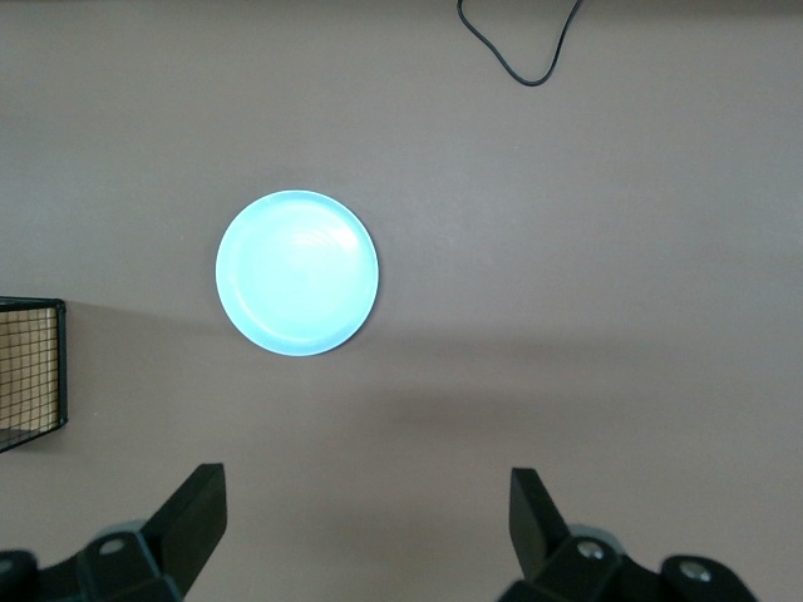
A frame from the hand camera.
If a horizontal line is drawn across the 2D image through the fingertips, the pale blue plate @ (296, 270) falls above it.
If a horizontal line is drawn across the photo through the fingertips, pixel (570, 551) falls below it.
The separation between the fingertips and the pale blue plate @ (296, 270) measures 42.0 cm.
